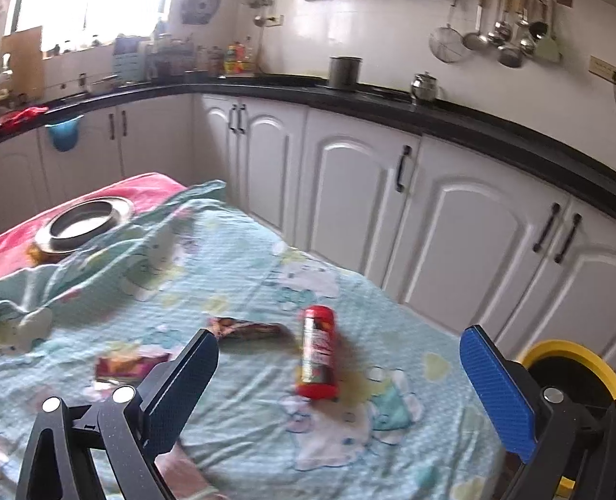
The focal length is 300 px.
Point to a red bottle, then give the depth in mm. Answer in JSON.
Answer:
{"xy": [319, 356], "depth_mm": 243}

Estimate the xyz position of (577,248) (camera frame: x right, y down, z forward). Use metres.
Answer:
(0.598, -0.006, 0.464)

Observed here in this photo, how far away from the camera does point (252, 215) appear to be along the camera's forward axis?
4.321 feet

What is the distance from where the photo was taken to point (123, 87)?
4.284 ft

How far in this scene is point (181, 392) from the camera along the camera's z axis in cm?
8.1

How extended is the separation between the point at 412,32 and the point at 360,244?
0.989m

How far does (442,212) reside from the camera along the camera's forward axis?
699 mm

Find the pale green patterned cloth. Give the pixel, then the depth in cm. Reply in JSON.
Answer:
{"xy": [249, 428], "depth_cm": 20.2}

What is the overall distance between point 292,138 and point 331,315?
82.2 centimetres

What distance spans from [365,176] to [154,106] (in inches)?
44.15

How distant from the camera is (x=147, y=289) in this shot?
0.314m

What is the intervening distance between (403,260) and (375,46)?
1048mm

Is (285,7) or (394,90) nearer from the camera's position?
(394,90)

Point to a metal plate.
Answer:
(84,225)

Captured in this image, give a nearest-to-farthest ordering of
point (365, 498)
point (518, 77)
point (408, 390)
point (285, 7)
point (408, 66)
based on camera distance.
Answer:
point (365, 498) < point (408, 390) < point (518, 77) < point (408, 66) < point (285, 7)

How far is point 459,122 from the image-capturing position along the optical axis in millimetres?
627

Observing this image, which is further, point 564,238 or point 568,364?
point 564,238

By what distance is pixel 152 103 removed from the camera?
3.909 feet

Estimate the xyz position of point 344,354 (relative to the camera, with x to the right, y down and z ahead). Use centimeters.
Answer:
(3.5, 10.2, 27.7)

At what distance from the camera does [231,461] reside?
0.175 meters

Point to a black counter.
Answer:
(432, 109)
